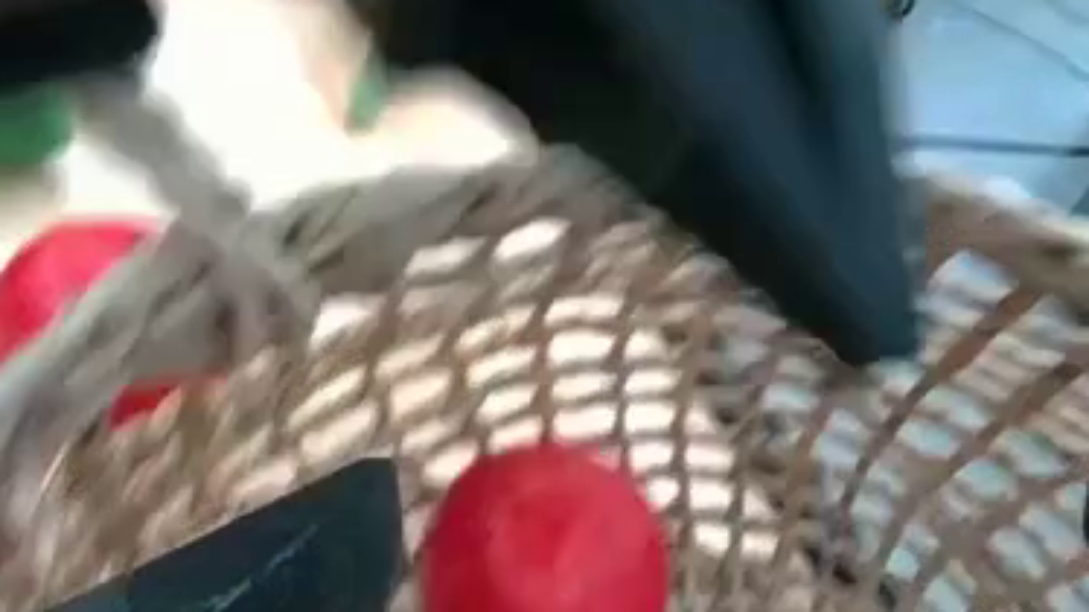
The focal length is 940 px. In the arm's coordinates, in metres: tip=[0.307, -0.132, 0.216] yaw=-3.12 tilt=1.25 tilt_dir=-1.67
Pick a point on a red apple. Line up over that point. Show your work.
Red apple: at (545, 566)
Spot straight below the gripper: below the picture
Offset right in the picture ≈ 0.011 m
Offset up in the picture ≈ 0.089 m
Picture right, in the arm's axes = (cos(yaw), sin(yaw)) = (cos(-3.12), sin(-3.12)) = (-1.000, -0.022)
Picture up, in the arm's axes = (-sin(yaw), cos(yaw)) = (0.022, -1.000)
Move = offset right * picture right + offset up * picture up = 0.011 * (-1.000, -0.022) + 0.089 * (0.022, -1.000) = (-0.009, -0.089) m
New position = tip + move = (0.307, -0.132) + (-0.009, -0.089) = (0.298, -0.221) m
Length of the move = sqrt((-0.009)^2 + (-0.089)^2) = 0.089 m
Lined up before moving (within 0.02 m)? 0.089 >= 0.02, so no
